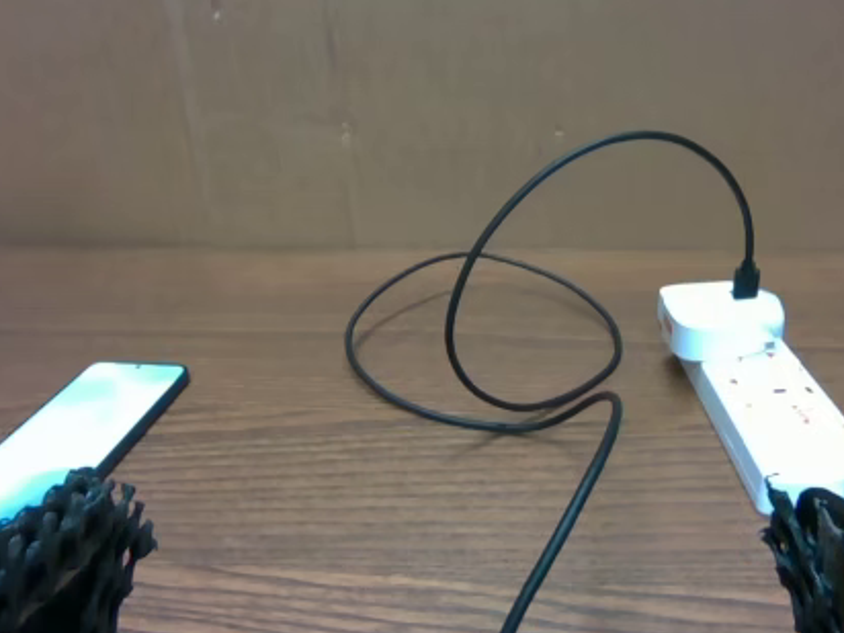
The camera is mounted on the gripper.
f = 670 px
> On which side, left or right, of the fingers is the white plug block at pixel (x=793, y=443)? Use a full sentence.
Relative to the gripper, the white plug block at pixel (x=793, y=443) is on the right.
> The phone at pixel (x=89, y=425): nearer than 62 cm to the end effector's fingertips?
yes
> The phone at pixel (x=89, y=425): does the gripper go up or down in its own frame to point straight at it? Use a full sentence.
In the gripper's frame, pointing straight at the phone at pixel (x=89, y=425) requires the gripper to move down.
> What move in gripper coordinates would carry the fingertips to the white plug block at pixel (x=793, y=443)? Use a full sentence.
The TCP reaches the white plug block at pixel (x=793, y=443) after a tool-frame translation of 16.4 cm right, 14.6 cm down and 20.0 cm forward.
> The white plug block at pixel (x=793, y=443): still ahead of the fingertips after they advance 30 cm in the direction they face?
no
